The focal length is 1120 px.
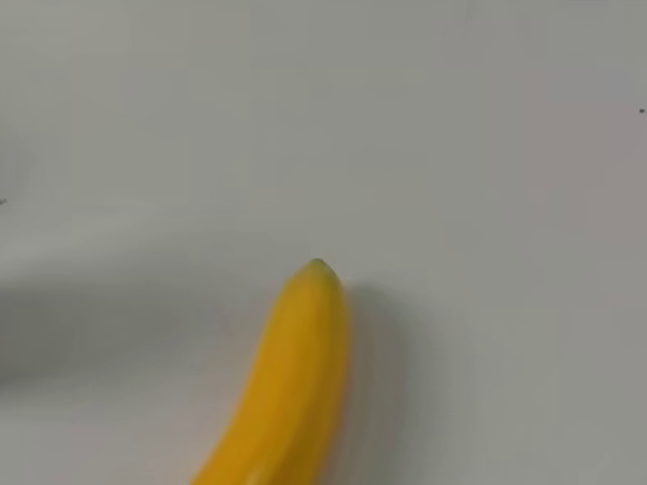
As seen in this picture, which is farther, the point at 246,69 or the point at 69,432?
the point at 246,69

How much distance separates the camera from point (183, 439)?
442 mm

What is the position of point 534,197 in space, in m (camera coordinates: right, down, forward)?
(0.099, -0.021, 0.532)

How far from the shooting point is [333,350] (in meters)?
0.43

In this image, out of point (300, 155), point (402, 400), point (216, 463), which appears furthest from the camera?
point (300, 155)

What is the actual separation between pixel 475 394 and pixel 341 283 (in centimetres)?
8.2

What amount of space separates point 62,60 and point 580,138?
0.915ft

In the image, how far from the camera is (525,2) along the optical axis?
640mm

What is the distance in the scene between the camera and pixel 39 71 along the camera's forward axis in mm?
608

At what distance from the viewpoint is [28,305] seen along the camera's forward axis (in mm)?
493

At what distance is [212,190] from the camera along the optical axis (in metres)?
0.54

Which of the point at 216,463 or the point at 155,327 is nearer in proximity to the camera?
the point at 216,463

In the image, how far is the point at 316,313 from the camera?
444 mm

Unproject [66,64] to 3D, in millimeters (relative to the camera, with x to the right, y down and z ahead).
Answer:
(-140, -97, 613)

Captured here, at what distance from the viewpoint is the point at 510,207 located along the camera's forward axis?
52.7cm

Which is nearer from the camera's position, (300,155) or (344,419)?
(344,419)

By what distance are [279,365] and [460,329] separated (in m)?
0.09

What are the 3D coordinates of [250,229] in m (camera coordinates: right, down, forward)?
(-0.034, -0.006, 0.522)

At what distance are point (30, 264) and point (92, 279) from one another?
0.101 feet

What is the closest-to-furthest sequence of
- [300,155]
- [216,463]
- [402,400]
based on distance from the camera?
1. [216,463]
2. [402,400]
3. [300,155]

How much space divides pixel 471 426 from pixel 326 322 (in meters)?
0.07

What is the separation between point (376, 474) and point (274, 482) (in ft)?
0.18

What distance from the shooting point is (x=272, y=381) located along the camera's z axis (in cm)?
42.1
